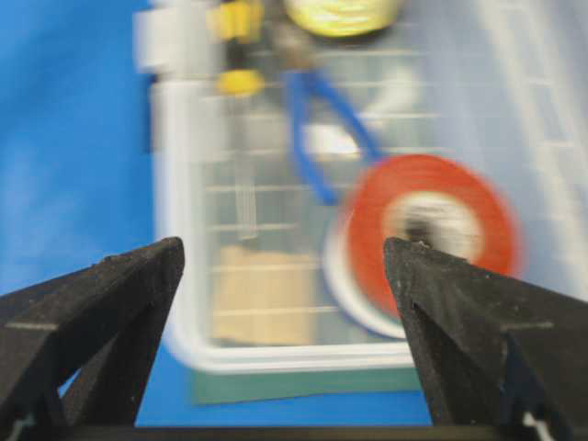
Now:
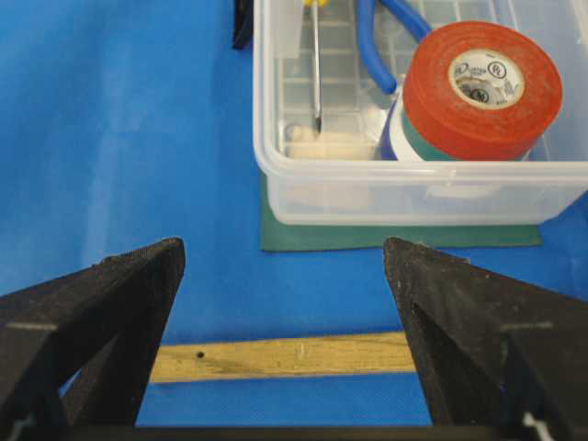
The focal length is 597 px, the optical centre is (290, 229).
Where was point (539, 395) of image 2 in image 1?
on the gripper
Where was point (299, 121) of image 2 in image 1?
[229, 241]
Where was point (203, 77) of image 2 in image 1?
[117, 189]
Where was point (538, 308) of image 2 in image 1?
on the gripper
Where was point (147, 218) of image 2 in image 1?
hidden
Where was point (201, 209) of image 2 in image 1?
hidden
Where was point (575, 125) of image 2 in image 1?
[532, 253]
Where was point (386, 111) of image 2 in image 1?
[327, 228]
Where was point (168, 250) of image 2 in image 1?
on the gripper
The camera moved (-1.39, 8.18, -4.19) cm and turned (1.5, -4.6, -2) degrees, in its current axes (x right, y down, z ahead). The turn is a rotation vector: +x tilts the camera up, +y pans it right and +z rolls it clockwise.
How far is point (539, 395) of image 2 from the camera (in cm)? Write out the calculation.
Match in image 1: it moves with the camera, so can't triangulate
Estimated depth ≈ 8.4 cm
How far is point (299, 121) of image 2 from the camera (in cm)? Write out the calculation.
Match in image 1: (229, 241)
Lens distortion: small
Without the rotation = (229, 241) rotated by (-1.5, 4.6, 2) degrees = (276, 255)
Disparity in y = 255 - 121 = 134 px
Pixels from centre = 255 - 229 = 26 px
Depth = (focal length * move down - pixels from centre * move ahead) / disparity = (597 * 8.18 - 26 * (-4.19)) / 134 = (4883.46 - (-108.94)) / 134 = 4992.4 / 134 = 37.3 cm
